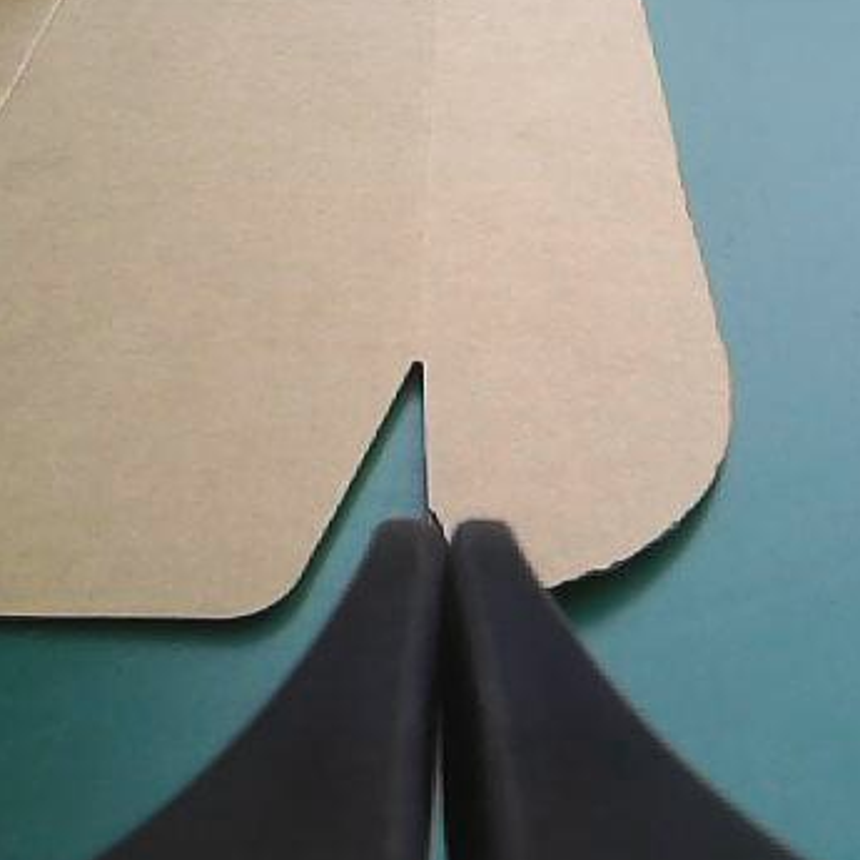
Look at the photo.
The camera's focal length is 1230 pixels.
Q: am i left of the rounded lid at pixel (258,218)
Answer yes or no.
A: no
Q: From the fingertips, how far forward (along the gripper axis) is the rounded lid at pixel (258,218)? Use a full sentence.
A: Looking down the gripper's axis, the fingertips are behind the rounded lid at pixel (258,218) by 326 millimeters.
